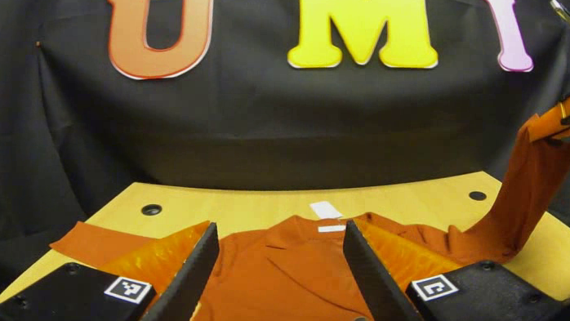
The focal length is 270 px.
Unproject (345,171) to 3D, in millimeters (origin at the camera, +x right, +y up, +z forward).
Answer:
(153, -33, 650)

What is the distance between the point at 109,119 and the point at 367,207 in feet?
2.303

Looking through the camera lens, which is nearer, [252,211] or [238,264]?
[238,264]

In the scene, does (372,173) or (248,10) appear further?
(372,173)

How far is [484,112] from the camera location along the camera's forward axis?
0.551 meters

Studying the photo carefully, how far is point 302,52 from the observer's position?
51.3 cm

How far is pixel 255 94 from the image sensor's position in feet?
1.809

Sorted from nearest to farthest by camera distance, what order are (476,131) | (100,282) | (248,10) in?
(100,282), (248,10), (476,131)

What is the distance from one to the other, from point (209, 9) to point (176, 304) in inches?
24.20

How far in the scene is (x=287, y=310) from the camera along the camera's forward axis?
305 millimetres

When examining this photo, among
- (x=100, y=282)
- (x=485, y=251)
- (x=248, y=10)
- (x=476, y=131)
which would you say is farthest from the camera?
(x=476, y=131)

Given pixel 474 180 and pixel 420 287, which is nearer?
pixel 420 287

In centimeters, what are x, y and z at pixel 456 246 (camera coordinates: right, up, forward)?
(31.0, -19.5, 38.3)

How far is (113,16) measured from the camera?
475 millimetres

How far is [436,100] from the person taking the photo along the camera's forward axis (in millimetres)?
536

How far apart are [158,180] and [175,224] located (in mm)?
223

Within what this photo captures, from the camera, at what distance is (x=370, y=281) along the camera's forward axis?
102 mm

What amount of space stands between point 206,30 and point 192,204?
0.474 m

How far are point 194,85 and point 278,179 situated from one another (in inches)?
13.08

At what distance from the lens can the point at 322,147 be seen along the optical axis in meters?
0.608

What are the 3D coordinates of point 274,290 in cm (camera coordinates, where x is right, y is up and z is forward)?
(-1.5, -22.2, 34.6)

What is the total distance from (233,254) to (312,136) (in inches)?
13.22

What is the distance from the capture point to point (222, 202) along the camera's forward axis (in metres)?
0.635
